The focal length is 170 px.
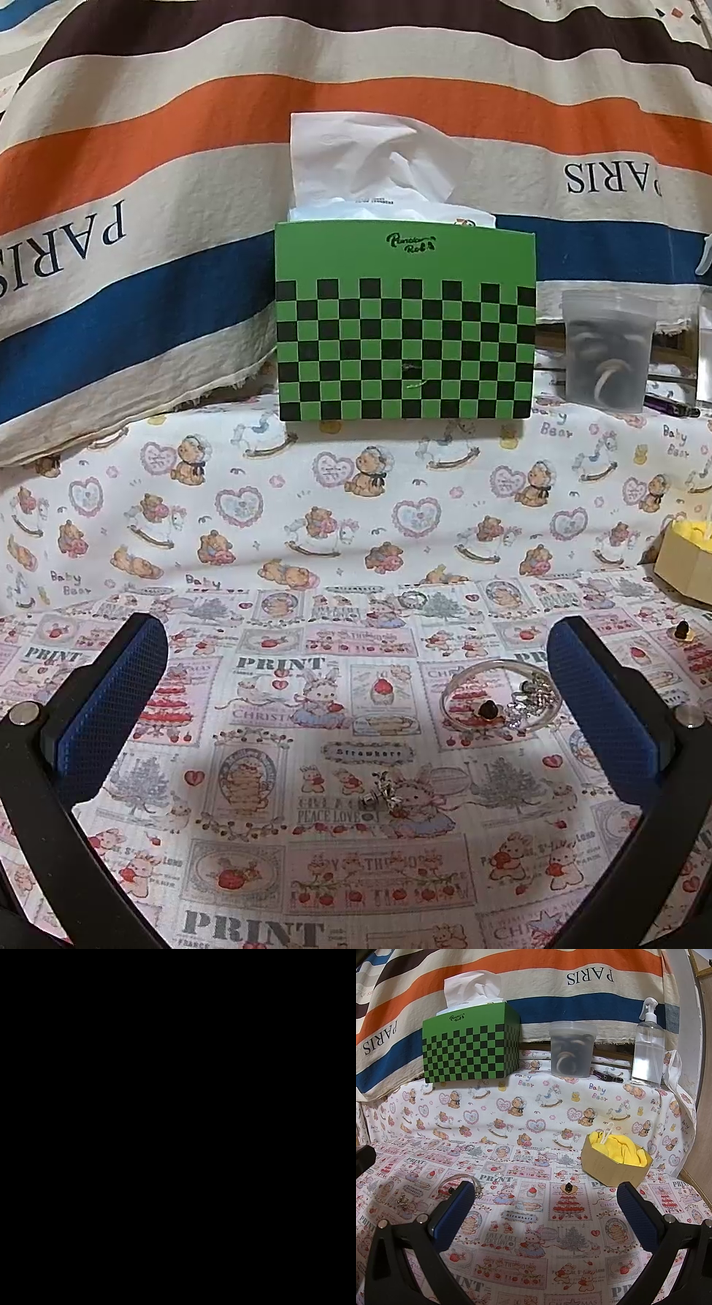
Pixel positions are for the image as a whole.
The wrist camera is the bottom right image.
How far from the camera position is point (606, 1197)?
0.662 ft

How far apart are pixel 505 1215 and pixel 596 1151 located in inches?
6.03

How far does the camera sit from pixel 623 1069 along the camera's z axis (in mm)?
349

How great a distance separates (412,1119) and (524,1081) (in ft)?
1.001

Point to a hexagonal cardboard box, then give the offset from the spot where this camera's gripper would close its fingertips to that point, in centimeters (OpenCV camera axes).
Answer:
(616,1165), offset (10.0, 1.0, 7.6)

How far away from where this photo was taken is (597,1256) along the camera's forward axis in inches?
4.89

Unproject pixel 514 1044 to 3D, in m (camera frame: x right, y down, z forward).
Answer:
(-0.041, -0.165, 0.308)

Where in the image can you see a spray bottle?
[649, 1042]

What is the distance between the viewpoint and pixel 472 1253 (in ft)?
0.421

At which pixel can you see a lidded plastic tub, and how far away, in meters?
(572, 1050), 0.271 meters

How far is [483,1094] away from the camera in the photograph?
0.301 meters

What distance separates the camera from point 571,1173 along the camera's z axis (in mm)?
265

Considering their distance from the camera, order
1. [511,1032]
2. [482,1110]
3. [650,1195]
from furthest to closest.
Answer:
1. [482,1110]
2. [511,1032]
3. [650,1195]

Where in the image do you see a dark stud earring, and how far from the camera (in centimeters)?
[569, 1187], 22.6 centimeters

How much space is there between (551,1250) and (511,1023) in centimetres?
34.5

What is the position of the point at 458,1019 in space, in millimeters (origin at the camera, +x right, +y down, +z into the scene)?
(-131, -183, 223)

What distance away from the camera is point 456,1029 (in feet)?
0.760

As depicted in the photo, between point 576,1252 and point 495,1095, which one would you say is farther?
point 495,1095

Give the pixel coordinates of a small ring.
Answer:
[471, 1148]

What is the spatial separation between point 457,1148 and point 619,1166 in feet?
0.990

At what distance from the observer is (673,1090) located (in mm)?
249

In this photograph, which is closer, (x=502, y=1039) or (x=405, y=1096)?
(x=502, y=1039)
